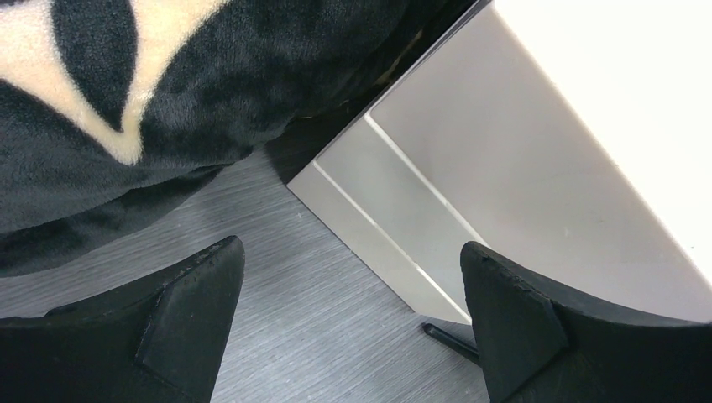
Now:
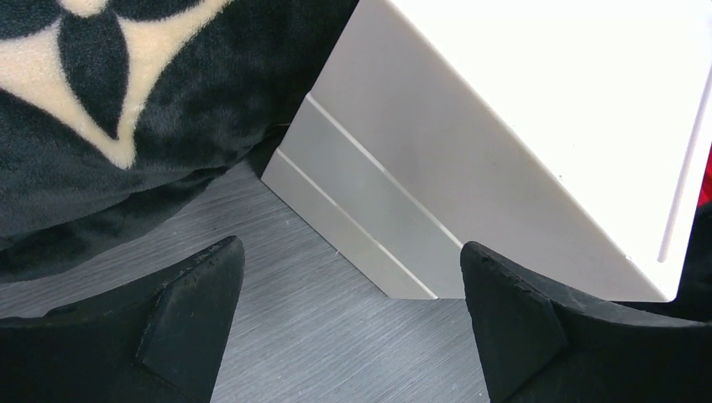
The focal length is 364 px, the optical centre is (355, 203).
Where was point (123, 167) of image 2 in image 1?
[127, 163]
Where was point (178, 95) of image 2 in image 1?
[193, 81]
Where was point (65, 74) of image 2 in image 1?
[61, 53]
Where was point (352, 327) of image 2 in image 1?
[364, 328]
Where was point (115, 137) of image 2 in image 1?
[119, 129]
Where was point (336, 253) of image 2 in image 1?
[349, 250]
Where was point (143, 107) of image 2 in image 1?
[151, 95]
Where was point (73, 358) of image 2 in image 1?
on the gripper
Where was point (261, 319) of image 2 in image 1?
[270, 320]
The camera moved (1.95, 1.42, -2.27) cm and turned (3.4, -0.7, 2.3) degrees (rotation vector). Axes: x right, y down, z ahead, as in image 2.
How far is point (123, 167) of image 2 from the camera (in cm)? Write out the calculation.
Match in image 1: (127, 163)
Lens distortion: small
Without the rotation = (127, 163) rotated by (-3.4, 0.7, -2.3) degrees = (133, 194)
Parallax in y = 194 - 167 = 27 px
Pixels from centre = 194 - 203 = -9 px
Depth = (focal length · move down - pixels from centre · move ahead) / parallax = (364 · 1.42 - (-9) · (-2.27)) / 27 = (516.88 - 20.43) / 27 = 496.45 / 27 = 18.4 cm
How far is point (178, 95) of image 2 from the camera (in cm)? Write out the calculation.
Match in image 1: (193, 81)
Lens distortion: small
Without the rotation = (193, 81) rotated by (-3.4, 0.7, -2.3) degrees = (197, 111)
Parallax in x = 197 - 178 = 19 px
Pixels from centre = 197 - 355 = -158 px
Depth = (focal length · move right - pixels from centre · move ahead) / parallax = (364 · 1.95 - (-158) · (-2.27)) / 19 = (709.8 - 358.66) / 19 = 351.14 / 19 = 18.5 cm
